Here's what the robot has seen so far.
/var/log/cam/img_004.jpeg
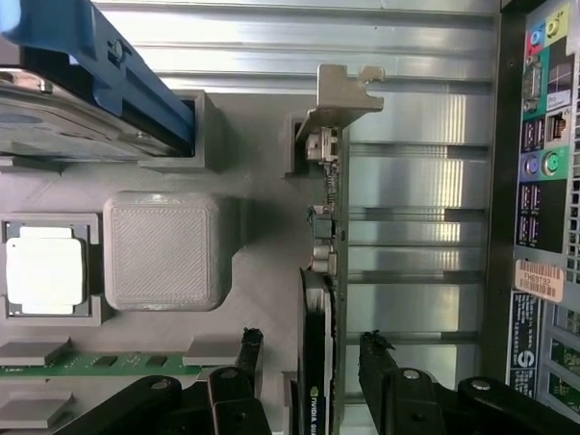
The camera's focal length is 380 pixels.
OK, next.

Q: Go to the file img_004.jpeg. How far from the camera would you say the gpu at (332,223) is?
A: About 15.8 cm from the camera.
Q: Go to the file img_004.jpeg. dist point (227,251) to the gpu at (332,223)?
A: Best guess: 7.2 cm.
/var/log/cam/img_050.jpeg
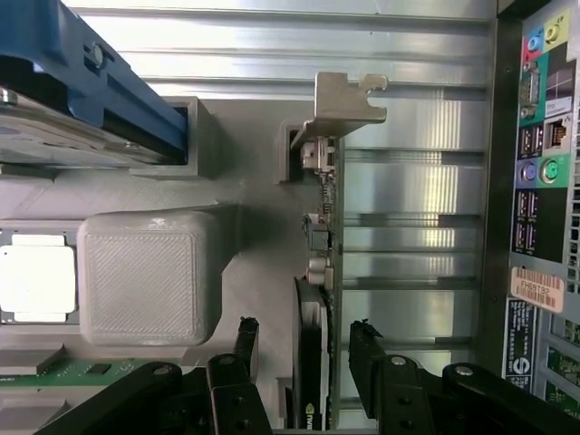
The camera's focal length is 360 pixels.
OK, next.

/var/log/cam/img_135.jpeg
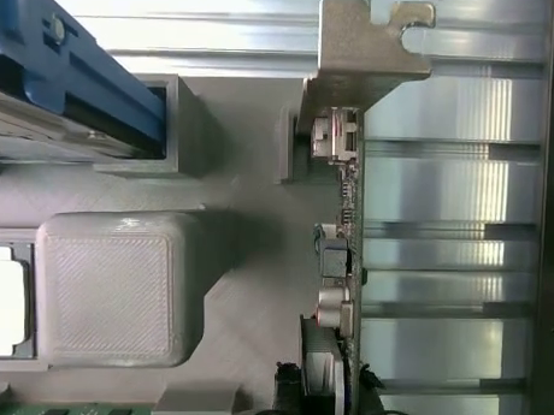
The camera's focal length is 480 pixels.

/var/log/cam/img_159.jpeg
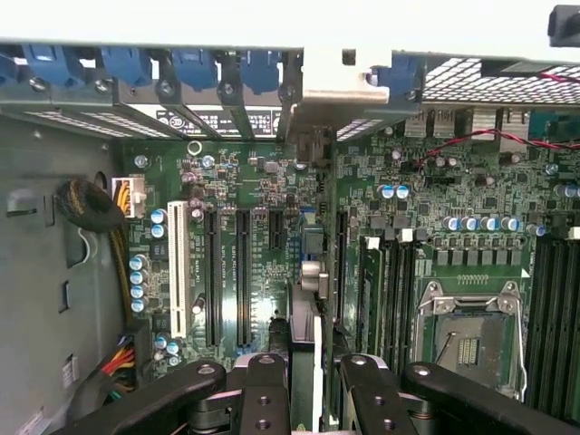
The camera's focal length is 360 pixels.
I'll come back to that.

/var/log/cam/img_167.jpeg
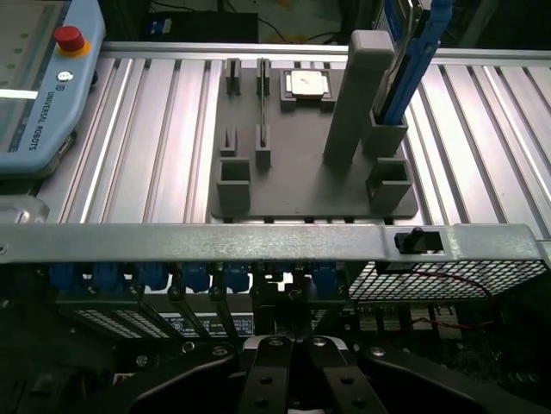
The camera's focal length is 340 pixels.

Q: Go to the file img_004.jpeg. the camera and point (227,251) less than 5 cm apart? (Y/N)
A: N
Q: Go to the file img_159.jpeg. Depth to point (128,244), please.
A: 22.7 cm or so.
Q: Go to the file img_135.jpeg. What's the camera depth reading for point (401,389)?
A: Point (401,389) sits about 23.0 cm away.
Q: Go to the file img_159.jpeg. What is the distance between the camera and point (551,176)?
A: About 24.0 cm from the camera.
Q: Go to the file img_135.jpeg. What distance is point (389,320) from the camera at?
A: Around 23.1 cm.
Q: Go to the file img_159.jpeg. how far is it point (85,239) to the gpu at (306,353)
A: 12.7 cm
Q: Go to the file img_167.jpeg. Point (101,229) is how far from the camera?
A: Around 13.7 cm.
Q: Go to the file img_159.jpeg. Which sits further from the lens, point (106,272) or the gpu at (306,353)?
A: It's point (106,272).
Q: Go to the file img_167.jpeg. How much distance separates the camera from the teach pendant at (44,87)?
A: The camera is 37.6 cm from the teach pendant at (44,87).
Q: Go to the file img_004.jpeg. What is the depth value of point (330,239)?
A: I'd estimate 15.9 cm.
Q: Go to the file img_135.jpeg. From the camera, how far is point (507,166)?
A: About 22.8 cm from the camera.
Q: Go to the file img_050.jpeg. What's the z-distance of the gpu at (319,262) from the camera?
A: Depth: 14.6 cm.
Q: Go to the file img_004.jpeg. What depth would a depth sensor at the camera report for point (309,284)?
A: Estimated at 16.2 cm.
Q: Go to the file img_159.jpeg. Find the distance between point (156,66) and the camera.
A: Point (156,66) sits about 11.2 cm away.
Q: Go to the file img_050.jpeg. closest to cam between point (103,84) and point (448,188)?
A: Should be point (103,84).
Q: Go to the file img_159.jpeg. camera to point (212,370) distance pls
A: Approximately 9.9 cm.
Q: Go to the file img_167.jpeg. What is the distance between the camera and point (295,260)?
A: Its depth is about 13.4 cm.
